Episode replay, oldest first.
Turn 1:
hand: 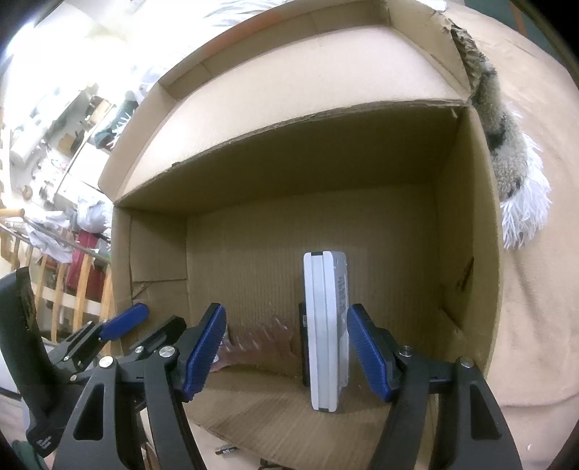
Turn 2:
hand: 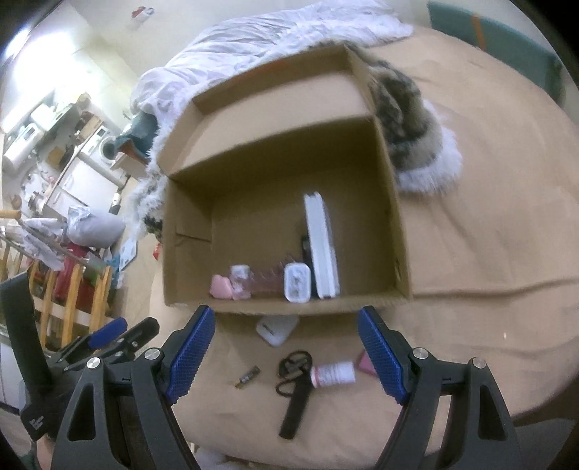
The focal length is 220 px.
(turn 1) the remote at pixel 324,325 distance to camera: 14 cm
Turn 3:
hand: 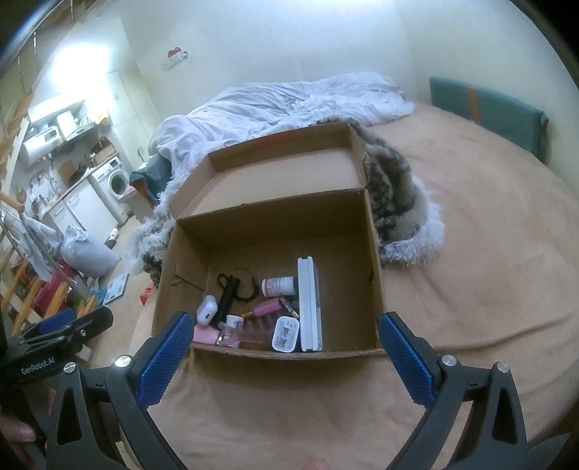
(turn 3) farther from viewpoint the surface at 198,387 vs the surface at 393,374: The surface at 198,387
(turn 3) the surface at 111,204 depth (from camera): 212 cm
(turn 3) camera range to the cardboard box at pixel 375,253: 21 cm
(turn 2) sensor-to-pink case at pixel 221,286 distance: 32 cm
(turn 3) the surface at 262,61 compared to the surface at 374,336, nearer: The surface at 374,336
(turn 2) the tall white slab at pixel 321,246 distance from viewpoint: 25 cm
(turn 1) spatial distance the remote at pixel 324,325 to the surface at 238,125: 13 cm
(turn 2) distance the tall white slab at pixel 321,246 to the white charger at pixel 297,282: 5 cm
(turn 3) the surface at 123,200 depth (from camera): 84 cm
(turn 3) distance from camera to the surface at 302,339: 24 cm
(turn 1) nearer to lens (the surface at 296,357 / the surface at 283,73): The surface at 283,73
